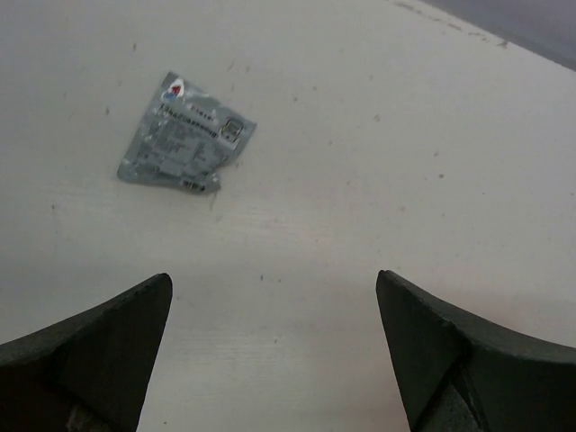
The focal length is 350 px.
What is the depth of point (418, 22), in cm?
41.9
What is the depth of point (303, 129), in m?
0.359
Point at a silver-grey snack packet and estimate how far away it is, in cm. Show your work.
Pixel: (189, 135)
Edges: (160, 184), (213, 98)
Size in the image = sqrt((213 - 160)^2 + (184 - 98)^2) = 101 px
Physical size ≈ 9.5 cm
Distance from the camera = focal length * physical size / size in the image = 350 * 9.5 / 101 = 32.9 cm
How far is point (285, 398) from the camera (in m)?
0.341
